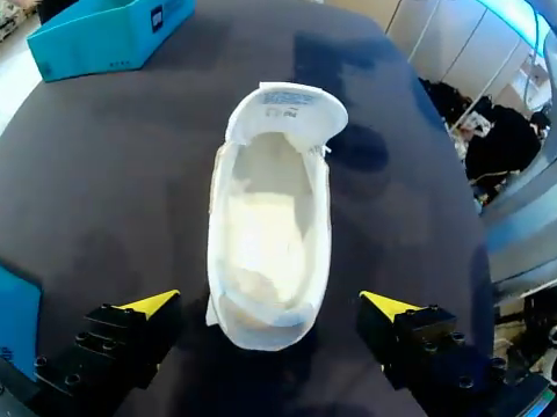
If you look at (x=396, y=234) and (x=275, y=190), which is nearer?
(x=275, y=190)

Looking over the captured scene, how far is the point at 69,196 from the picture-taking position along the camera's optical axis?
23.3 cm

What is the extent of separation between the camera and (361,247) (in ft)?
0.888

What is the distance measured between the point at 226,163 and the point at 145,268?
0.153 meters

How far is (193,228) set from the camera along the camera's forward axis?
249 millimetres

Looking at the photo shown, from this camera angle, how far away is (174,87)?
0.343m

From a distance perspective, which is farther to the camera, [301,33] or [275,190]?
[301,33]

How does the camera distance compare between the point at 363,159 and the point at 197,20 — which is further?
the point at 197,20

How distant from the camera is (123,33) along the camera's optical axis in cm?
27.9

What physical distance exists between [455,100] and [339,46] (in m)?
2.251

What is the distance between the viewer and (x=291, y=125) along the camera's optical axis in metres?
0.168

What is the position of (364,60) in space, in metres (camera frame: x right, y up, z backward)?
(0.212, 0.356, -0.490)

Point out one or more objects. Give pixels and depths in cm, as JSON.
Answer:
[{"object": "shoe", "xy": [270, 232], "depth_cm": 24.8}]

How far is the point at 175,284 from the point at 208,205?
0.305 feet

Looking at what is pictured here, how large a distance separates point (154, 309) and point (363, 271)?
0.760 feet

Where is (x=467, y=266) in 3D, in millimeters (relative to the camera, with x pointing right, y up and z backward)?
(285, -90, -283)

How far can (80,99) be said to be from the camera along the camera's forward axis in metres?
0.306

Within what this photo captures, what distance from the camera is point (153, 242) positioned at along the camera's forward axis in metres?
0.234
